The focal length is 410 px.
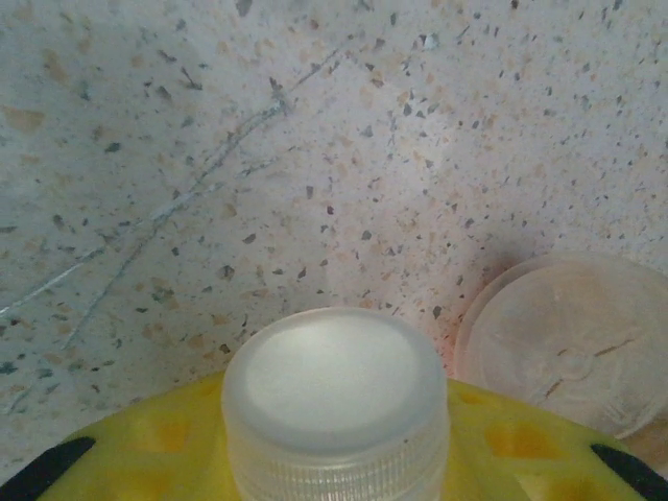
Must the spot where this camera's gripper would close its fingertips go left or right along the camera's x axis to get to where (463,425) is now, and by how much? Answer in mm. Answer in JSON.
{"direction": "right", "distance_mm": 21}

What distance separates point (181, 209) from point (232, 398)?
0.126 feet

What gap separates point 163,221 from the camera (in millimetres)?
81

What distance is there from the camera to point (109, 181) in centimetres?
7.5

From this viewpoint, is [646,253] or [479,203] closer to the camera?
[479,203]

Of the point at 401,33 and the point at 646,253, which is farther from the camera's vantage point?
the point at 646,253

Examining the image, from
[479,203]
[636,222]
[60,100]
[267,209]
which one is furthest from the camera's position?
[636,222]

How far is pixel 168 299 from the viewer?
8.7 cm

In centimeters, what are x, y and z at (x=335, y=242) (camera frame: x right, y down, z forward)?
(0.0, -0.2, 10.1)

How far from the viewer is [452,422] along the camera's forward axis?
6.9 centimetres

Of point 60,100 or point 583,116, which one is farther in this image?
point 583,116

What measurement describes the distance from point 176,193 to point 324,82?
0.04 m

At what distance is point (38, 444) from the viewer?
0.08m

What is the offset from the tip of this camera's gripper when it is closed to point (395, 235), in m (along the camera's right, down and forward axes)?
(0.015, -0.038, 0.015)

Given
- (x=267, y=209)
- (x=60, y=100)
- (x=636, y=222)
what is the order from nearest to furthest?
1. (x=60, y=100)
2. (x=267, y=209)
3. (x=636, y=222)

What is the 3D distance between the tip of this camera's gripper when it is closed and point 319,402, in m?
0.02

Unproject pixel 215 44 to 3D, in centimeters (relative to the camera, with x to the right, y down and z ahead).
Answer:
(-2.2, -3.8, 7.5)

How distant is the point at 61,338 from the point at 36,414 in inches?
0.69

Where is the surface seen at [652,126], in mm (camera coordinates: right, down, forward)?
(114, -44, 143)

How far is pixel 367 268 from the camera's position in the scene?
10.8 centimetres

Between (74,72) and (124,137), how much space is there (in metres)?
0.01

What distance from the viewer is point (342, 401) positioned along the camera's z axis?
73 mm

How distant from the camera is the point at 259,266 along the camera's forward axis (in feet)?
0.31

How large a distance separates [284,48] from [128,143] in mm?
35

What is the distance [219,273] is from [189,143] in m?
0.03

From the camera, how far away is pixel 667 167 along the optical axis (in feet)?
0.51

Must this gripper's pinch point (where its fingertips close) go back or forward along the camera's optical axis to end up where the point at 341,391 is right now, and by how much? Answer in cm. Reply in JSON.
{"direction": "back", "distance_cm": 1.9}
